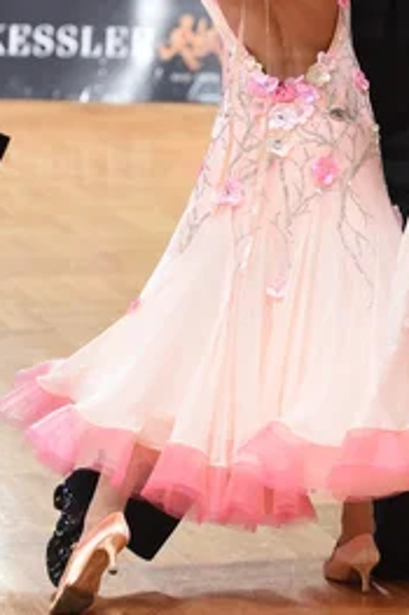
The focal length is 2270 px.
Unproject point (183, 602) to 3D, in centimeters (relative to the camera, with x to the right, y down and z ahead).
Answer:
(-3, 49, 385)

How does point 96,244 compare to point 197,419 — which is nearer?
point 197,419

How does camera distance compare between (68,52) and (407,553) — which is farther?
(68,52)

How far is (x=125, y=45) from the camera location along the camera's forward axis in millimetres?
11063

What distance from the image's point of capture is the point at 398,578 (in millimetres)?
3960

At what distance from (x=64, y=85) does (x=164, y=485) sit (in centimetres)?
759

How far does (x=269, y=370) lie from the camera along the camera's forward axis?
3.73 metres

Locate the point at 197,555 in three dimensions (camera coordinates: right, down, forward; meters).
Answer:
(-0.01, 0.45, 4.13)

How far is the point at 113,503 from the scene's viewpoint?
3.77 m

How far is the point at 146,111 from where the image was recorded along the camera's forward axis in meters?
10.7

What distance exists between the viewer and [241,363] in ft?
12.2

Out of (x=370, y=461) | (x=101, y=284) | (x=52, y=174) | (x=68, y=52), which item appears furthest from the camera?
(x=68, y=52)

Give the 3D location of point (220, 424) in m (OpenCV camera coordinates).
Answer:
(0.03, 0.19, 3.70)

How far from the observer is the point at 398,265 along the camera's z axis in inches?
146

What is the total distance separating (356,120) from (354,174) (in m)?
0.09

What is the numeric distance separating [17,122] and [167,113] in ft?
2.51

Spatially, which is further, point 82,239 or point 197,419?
point 82,239

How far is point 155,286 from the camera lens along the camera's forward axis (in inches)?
153

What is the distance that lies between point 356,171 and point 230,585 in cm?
75

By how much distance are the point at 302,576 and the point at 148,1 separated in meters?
7.25

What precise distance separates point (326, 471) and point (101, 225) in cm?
399

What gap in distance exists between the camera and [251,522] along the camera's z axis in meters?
3.67

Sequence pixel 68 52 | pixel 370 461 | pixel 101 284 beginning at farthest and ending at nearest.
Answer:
pixel 68 52 → pixel 101 284 → pixel 370 461
